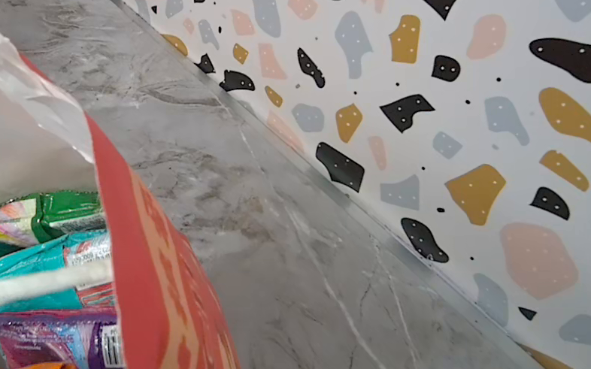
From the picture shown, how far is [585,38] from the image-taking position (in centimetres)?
40.2

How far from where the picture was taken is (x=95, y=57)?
0.562 meters

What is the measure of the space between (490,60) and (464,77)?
0.90 inches

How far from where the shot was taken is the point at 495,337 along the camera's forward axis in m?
0.512

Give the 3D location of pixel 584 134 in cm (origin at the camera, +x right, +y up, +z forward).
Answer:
(19.0, 3.6, 43.0)

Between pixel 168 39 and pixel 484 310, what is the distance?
44.7 centimetres

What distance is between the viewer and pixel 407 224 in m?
0.551

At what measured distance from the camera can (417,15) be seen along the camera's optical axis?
1.498 ft

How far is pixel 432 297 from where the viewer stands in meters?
0.507

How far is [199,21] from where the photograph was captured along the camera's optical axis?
603 millimetres

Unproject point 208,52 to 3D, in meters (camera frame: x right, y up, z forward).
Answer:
(-0.110, 0.154, 0.617)

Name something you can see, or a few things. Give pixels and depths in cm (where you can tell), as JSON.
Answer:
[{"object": "teal packet", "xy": [39, 264]}, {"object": "red wall", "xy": [159, 261]}, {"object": "yellow-green packet", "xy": [19, 219], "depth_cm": 22.1}, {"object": "purple packet", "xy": [56, 340], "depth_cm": 19.9}]

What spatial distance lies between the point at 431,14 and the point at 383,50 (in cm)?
5.2

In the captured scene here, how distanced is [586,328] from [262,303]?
0.819ft

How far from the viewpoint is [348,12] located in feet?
1.605
